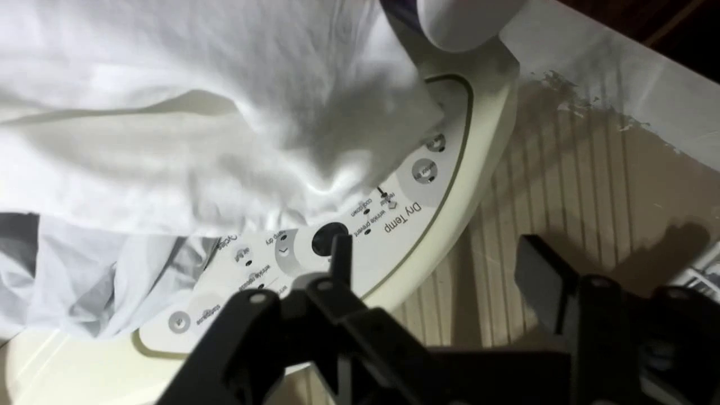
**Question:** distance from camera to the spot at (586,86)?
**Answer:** 65.7 centimetres.

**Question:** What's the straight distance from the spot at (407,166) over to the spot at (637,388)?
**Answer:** 28.9 centimetres.

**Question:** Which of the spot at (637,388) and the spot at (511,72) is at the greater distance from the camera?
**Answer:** The spot at (511,72).

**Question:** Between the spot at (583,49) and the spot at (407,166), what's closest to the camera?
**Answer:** The spot at (407,166).

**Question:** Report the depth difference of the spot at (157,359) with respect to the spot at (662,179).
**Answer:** -23.1 centimetres.

